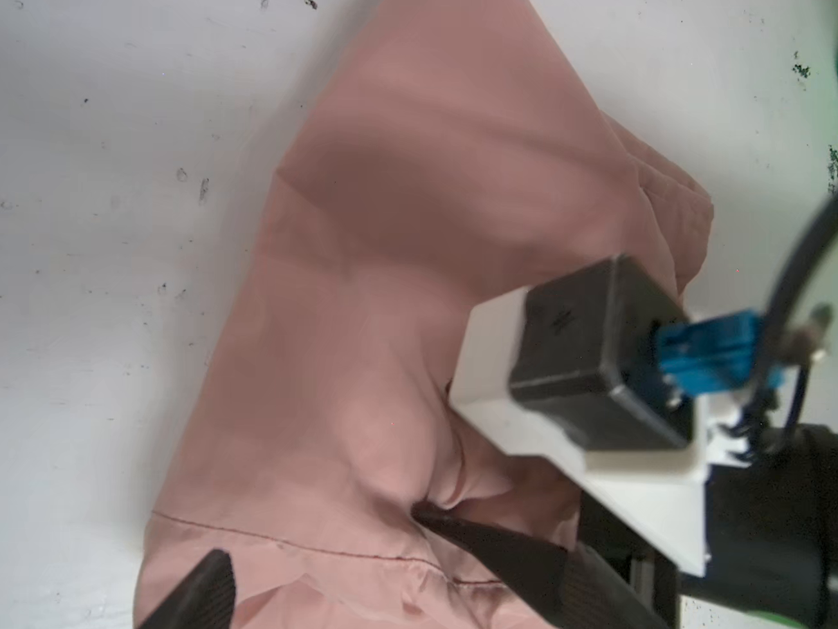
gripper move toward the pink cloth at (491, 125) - Right: 5.0 cm, then up: 7.2 cm, then forward: 17.2 cm.
